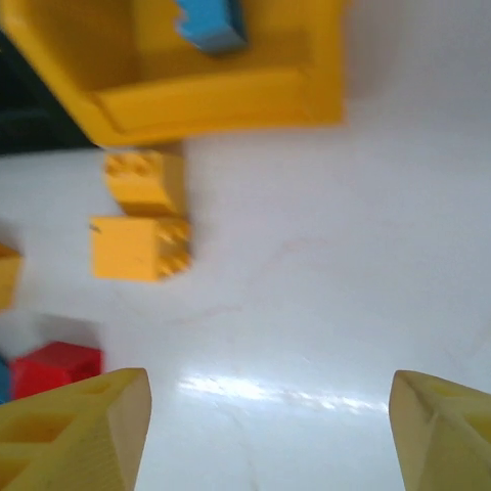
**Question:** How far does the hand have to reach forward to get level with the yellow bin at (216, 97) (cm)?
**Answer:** 10.8 cm

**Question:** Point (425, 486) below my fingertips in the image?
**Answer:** Yes

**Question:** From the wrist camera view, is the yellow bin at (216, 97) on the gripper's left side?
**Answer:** Yes

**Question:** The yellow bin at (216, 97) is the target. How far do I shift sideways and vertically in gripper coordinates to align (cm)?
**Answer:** 2.3 cm to the left and 5.2 cm up

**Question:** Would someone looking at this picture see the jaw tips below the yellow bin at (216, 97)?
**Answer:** Yes

